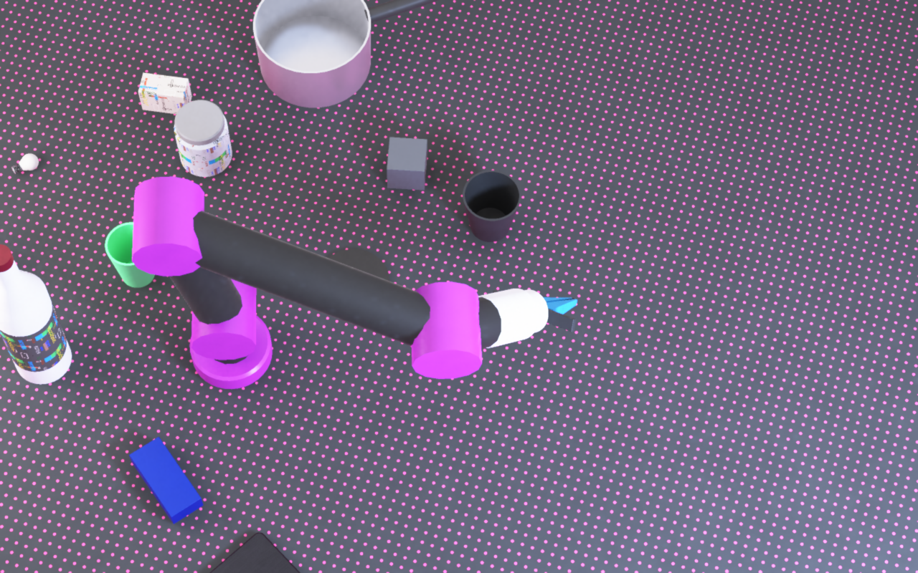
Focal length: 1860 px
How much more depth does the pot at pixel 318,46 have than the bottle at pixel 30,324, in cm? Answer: roughly 41 centimetres
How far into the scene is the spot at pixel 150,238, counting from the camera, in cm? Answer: roughly 217 centimetres
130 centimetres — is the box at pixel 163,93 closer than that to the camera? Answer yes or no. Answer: no
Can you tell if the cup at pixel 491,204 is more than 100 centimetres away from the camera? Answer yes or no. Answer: yes
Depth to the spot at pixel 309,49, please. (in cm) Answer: roughly 277 centimetres
